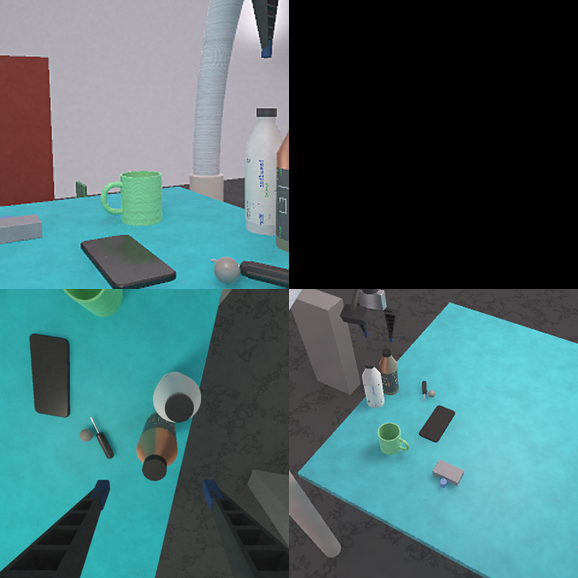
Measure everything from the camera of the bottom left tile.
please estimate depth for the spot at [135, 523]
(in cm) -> Roughly 49.5cm
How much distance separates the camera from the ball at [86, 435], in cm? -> Roughly 39.6cm
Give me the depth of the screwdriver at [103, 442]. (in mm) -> Roughly 406mm
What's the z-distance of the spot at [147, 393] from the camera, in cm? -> Roughly 37.6cm
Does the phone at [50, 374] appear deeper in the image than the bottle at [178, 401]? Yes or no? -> Yes
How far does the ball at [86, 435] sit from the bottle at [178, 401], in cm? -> Roughly 26.1cm
